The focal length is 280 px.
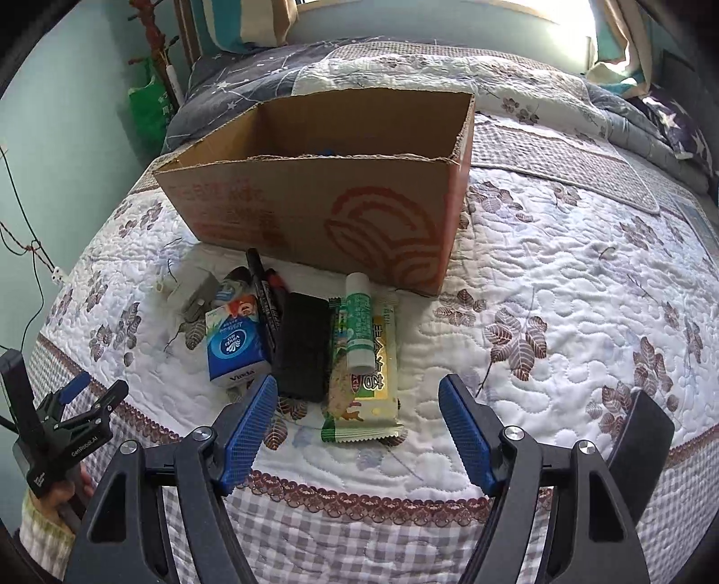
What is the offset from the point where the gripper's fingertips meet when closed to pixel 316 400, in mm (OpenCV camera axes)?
(-31, 35, 72)

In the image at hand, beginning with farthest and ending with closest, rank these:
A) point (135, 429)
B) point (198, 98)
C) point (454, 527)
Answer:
point (198, 98), point (135, 429), point (454, 527)

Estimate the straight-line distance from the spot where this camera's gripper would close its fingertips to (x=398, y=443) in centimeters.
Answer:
7.9

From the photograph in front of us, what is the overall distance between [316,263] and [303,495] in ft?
0.678

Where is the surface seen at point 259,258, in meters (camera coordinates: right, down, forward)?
(-0.101, -0.050, 0.274)

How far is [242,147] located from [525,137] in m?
0.519

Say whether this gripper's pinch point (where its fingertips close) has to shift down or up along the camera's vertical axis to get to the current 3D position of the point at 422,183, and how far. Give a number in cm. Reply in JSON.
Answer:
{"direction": "up", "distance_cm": 10.9}

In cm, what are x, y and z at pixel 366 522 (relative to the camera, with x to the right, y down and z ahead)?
(0.7, 14.3, 14.3)

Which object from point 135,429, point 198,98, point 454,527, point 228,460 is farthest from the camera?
point 198,98

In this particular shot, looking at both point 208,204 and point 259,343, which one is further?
point 208,204

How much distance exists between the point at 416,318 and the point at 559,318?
0.448 ft

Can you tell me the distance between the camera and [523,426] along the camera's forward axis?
162 mm

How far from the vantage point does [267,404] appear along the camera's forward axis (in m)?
0.100

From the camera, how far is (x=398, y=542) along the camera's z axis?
130 mm

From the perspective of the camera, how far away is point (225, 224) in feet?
0.897

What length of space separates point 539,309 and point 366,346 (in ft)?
0.532

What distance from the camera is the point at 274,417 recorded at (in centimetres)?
19.8

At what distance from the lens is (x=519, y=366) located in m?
0.187

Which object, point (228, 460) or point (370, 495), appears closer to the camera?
point (228, 460)

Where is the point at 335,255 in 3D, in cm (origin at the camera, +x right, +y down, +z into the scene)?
(-1.9, -4.6, 24.5)

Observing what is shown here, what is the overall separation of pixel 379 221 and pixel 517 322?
0.471 feet

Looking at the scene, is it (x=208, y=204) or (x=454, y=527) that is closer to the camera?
(x=454, y=527)

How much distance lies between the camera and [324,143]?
379 millimetres

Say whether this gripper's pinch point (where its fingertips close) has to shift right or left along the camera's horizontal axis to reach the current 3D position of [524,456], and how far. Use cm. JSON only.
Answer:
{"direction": "right", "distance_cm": 4.4}

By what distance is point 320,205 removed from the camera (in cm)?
19.8

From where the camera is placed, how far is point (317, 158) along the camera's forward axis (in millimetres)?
160

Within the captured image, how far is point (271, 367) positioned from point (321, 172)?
0.486 feet
